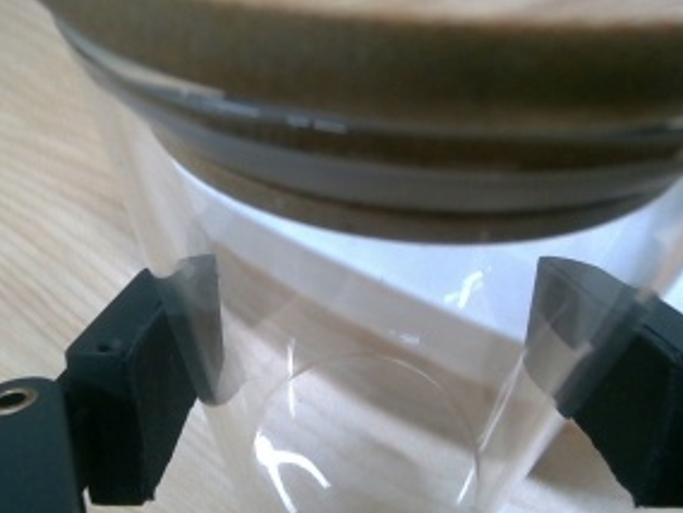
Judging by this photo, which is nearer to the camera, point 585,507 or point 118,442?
point 118,442

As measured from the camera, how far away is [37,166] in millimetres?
267

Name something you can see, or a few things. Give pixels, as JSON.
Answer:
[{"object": "clear glass jar", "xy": [399, 363]}]

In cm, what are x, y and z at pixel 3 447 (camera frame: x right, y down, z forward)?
(-3.6, 2.0, 5.4)

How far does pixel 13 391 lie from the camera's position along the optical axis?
0.207 feet

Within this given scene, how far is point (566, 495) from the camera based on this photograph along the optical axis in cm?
16.6

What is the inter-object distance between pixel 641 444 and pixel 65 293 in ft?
0.706

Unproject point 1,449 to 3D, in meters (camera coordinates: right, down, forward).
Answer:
(-0.036, 0.020, 0.054)

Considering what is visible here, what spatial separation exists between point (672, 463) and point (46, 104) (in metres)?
0.337

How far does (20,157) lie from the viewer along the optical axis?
0.272 m

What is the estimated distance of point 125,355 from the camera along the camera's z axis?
2.61 inches

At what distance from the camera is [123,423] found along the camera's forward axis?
68mm

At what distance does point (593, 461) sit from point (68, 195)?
0.253 metres

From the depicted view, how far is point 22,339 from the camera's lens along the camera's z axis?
206mm

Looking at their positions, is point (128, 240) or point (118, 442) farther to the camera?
point (128, 240)

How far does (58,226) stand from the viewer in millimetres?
241

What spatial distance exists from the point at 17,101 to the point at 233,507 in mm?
269

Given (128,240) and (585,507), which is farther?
(128,240)
